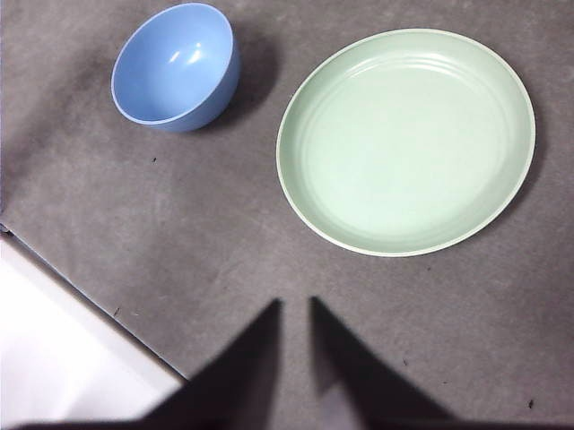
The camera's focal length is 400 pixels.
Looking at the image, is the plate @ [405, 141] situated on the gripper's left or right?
Right, no doubt.
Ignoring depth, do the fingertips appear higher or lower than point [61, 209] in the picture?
The fingertips are lower in the picture.
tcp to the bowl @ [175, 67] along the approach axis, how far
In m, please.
Roughly 0.370 m ahead of the tips.
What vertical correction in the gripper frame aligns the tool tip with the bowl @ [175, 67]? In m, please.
The gripper should go 0.061 m up.
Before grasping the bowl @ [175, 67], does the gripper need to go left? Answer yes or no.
Yes.
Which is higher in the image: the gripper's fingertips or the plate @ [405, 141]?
In the image, the plate @ [405, 141] appears higher than the gripper's fingertips.
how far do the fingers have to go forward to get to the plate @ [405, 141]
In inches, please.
Approx. 9.5 in.
